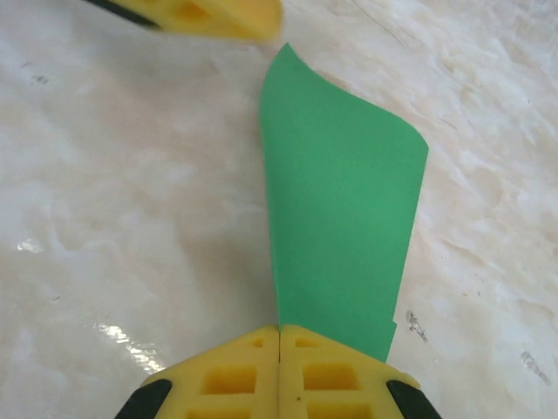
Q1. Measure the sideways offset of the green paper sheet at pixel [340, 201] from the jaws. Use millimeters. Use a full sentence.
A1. The side-to-side move that centers the gripper on the green paper sheet at pixel [340, 201] is 27 millimeters right.

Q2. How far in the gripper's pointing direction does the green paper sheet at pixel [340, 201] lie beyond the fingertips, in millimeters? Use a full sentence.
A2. Along where the gripper points, the separation between its tips and the green paper sheet at pixel [340, 201] is 70 millimeters.

